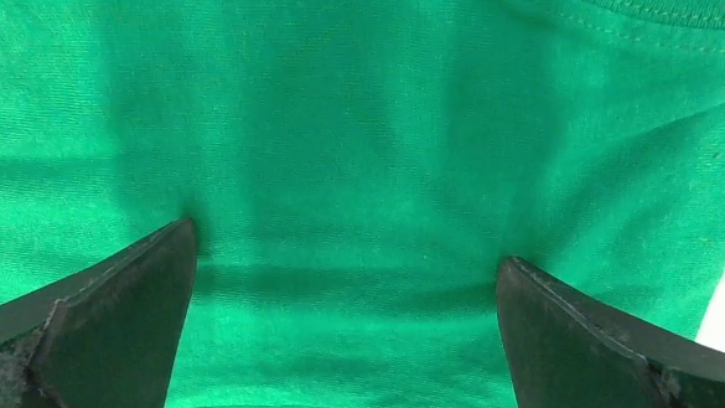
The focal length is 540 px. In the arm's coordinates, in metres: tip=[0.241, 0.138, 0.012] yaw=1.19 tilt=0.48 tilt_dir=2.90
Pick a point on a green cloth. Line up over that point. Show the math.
Green cloth: at (421, 89)
Going straight down, the gripper lands at: (343, 264)
Error right in the picture ≈ 0.019 m
Error up in the picture ≈ 0.050 m
Picture right, in the arm's axes = (cos(yaw), sin(yaw)) = (cos(1.19), sin(1.19)) = (0.372, 0.928)
Picture up, in the arm's axes = (-sin(yaw), cos(yaw)) = (-0.928, 0.372)
Move = error right × picture right + error up × picture up = 0.019 × (0.372, 0.928) + 0.050 × (-0.928, 0.372) = (-0.039, 0.036) m
Target = tip + move = (0.241, 0.138) + (-0.039, 0.036) = (0.202, 0.174) m
Length of the move = √((-0.039)² + 0.036²) = 0.053 m
Already lined up (within 0.02 m)? 0.053 ≥ 0.02, so no
